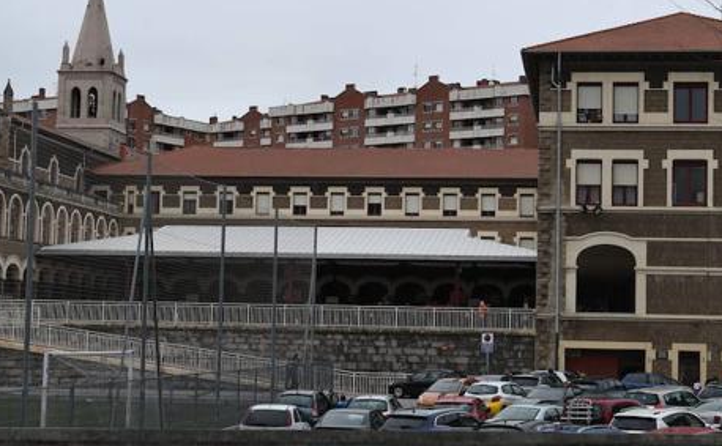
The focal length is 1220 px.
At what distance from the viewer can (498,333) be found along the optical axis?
5634 centimetres

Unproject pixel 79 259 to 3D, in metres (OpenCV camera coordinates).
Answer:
(-12.88, 1.66, 56.43)

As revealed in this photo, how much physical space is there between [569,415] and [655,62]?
25289 mm

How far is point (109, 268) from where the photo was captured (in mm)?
39114

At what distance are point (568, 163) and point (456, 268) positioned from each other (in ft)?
62.3

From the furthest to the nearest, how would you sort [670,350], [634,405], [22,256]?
[22,256]
[670,350]
[634,405]

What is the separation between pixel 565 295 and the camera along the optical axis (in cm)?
5183

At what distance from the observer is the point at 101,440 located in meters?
15.7

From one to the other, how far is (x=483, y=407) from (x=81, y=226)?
1980 inches

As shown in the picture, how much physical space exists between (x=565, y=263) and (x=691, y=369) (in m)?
6.86

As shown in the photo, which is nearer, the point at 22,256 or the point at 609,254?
the point at 609,254

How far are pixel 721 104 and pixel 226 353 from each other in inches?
912

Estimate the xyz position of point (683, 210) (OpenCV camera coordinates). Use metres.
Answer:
(13.58, -0.53, 51.10)

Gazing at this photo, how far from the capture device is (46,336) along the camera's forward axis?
51.8m

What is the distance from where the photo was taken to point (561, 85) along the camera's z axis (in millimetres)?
52025

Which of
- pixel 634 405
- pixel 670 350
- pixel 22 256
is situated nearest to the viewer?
pixel 634 405

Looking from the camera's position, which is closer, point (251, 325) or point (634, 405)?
point (634, 405)

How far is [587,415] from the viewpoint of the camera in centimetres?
3004

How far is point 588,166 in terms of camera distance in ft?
170

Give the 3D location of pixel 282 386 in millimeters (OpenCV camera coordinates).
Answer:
(-2856, 6007, 44907)

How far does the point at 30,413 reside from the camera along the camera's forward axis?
27.8 m

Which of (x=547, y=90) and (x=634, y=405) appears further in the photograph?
(x=547, y=90)

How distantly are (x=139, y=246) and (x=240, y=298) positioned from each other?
18774 mm
